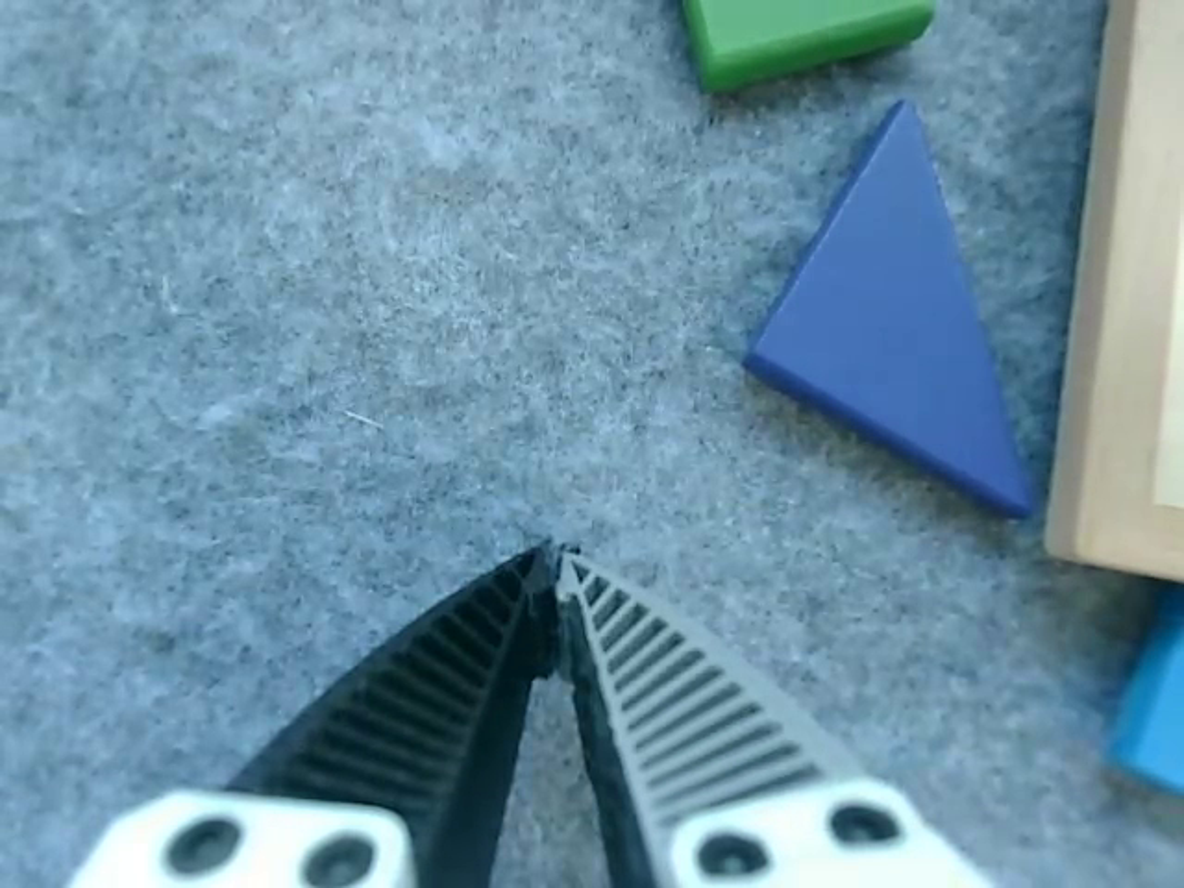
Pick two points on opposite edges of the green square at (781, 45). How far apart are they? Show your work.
Actual size: about 3.1 cm
Endpoints: (694, 45), (896, 45)
Size in the image = 896 - 694 = 202 px
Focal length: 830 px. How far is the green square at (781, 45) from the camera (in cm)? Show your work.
Distance from the camera = focal length * actual size / size in the image = 830 * 3.1 / 202 = 12.7 cm
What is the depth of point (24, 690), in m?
0.13
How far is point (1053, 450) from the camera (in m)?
0.13
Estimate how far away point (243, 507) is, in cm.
13.4
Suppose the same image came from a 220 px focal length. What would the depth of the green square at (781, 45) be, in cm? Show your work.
Distance from the camera = focal length * actual size / size in the image = 220 * 3.1 / 202 = 3.4 cm
